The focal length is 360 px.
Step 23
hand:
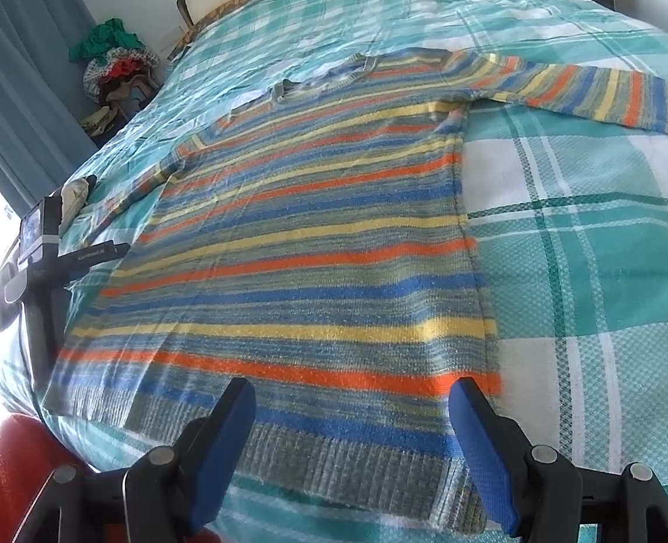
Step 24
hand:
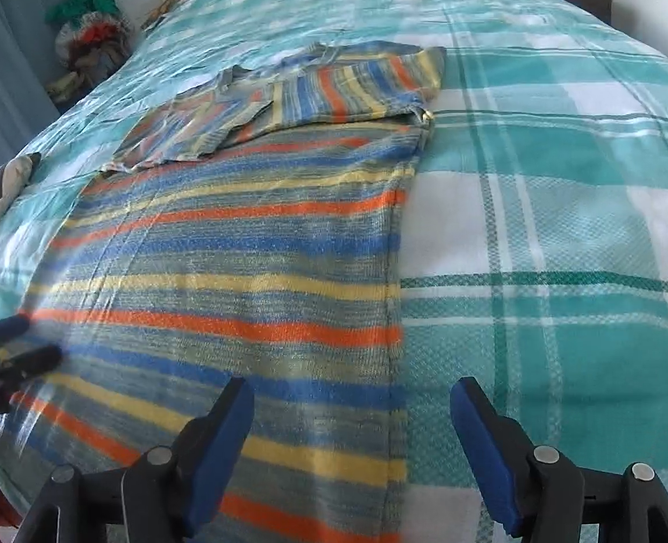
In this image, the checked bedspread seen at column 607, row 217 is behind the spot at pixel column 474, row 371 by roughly 0.029 m.
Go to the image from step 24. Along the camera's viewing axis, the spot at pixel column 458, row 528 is 0.090 m out.
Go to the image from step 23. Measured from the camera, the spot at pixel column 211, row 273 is 0.257 m away.
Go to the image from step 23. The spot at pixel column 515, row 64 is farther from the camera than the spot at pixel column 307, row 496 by 0.188 m.
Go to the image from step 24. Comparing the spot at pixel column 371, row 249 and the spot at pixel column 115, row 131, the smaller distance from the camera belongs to the spot at pixel column 371, row 249.
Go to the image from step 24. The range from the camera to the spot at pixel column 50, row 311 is 0.215 m.
